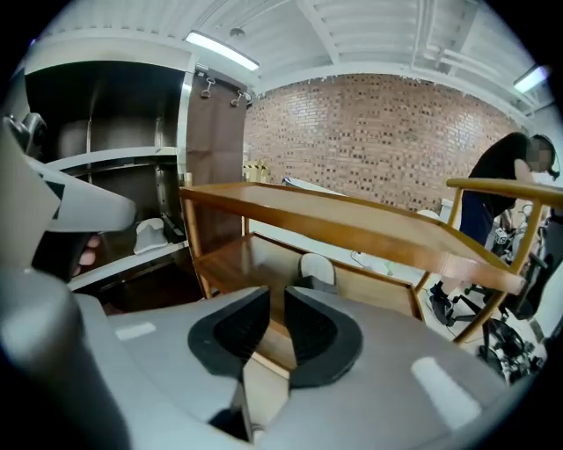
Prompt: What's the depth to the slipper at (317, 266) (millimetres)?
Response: 368 millimetres

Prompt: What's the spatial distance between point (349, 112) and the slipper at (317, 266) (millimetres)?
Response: 2178 millimetres

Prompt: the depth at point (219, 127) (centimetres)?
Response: 39.8 centimetres

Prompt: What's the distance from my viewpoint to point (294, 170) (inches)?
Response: 85.6 inches

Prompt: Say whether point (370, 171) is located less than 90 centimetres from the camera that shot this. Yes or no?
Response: no

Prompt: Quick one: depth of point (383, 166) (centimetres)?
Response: 142.1 centimetres

